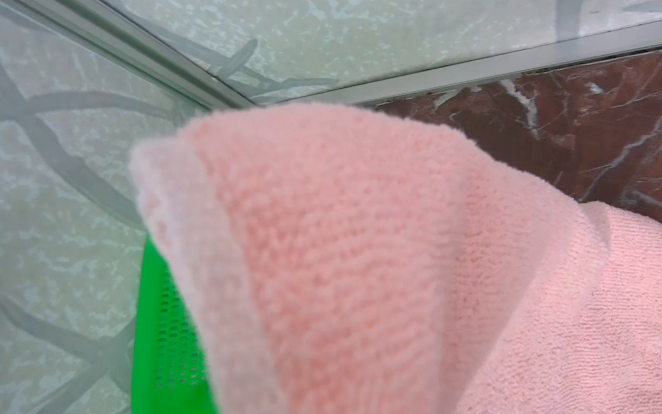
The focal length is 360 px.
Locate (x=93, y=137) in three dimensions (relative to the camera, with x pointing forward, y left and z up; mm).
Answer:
(391, 226, 60)

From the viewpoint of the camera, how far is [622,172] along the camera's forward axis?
273 mm

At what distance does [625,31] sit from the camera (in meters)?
0.299

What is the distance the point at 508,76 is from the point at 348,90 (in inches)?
7.28

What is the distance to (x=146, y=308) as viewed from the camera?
0.404 meters

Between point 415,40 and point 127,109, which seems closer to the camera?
point 415,40

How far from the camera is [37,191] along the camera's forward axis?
352mm

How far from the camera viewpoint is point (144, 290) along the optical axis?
409 mm

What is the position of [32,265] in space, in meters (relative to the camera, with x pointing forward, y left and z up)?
(0.345, 0.254, -0.050)

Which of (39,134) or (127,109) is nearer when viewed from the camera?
(39,134)

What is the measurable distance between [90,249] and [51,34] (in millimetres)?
181

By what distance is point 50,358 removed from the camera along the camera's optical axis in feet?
1.148

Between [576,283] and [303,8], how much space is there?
12.21 inches

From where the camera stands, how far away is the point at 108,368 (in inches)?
15.20

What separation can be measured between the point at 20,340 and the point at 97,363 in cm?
6.8

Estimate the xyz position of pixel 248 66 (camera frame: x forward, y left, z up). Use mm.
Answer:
(450, 91, 148)

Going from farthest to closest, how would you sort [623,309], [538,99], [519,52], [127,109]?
[127,109]
[519,52]
[538,99]
[623,309]

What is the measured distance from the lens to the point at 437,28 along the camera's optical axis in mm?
352

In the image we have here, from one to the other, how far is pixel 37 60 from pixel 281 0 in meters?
0.216

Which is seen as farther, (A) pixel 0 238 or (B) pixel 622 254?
(A) pixel 0 238

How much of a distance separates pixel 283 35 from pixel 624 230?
33.9cm

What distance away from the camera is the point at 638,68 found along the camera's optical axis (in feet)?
0.926

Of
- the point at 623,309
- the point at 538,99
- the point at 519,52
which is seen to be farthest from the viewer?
the point at 519,52
